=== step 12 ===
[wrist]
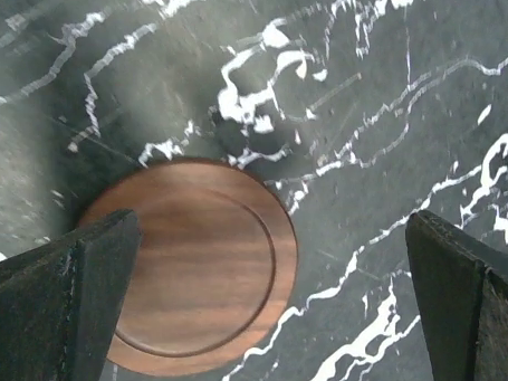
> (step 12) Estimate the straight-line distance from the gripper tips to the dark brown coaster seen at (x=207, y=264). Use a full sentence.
The gap between the jaw tips and the dark brown coaster seen at (x=207, y=264) is about 2.1 inches.
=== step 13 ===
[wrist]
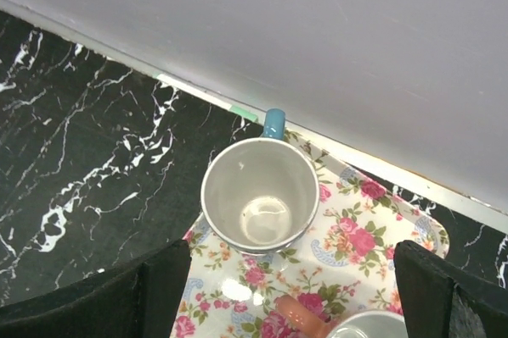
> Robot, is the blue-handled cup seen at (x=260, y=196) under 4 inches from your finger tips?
No.
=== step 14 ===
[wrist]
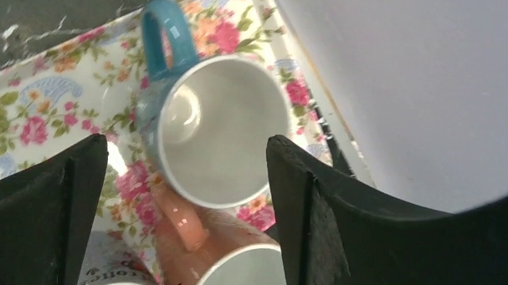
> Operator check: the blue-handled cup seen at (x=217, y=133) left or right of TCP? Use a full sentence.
In the photo, the blue-handled cup seen at (x=217, y=133) is found to the right of the gripper.
